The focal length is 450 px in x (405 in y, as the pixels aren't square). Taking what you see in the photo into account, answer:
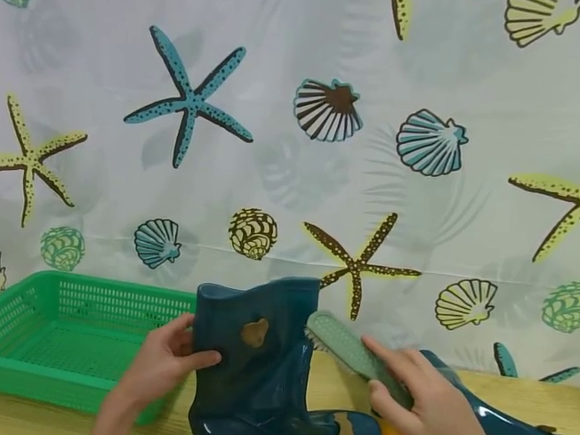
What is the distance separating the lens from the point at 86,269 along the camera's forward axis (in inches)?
30.70

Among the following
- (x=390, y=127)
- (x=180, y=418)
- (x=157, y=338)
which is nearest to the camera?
(x=157, y=338)

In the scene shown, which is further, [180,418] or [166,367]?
[180,418]

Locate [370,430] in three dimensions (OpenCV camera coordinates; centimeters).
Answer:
(10.1, 29.8, 56.3)

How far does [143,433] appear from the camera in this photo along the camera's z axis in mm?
563

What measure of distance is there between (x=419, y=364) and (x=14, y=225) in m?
0.627

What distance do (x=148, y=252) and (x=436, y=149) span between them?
49.4 centimetres

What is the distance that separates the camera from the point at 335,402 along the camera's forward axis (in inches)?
27.30

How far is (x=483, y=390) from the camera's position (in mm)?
788

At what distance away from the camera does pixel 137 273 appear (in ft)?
2.581

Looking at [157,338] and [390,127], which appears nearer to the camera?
[157,338]

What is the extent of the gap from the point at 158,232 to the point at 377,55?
0.446 m

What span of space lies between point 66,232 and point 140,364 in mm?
405

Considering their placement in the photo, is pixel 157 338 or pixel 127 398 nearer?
pixel 127 398

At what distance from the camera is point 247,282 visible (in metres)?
0.770

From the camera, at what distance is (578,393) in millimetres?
781

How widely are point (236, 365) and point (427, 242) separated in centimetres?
37.5

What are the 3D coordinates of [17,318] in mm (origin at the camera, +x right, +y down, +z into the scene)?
(-454, 187, 678)

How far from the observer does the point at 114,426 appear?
0.402 metres

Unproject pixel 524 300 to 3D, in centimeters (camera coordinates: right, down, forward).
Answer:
(36.2, 14.7, 75.2)

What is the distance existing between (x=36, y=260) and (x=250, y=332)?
1.541ft

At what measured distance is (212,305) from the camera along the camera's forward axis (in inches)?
18.36

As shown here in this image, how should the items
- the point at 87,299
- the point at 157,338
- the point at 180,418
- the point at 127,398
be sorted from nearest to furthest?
the point at 127,398, the point at 157,338, the point at 180,418, the point at 87,299
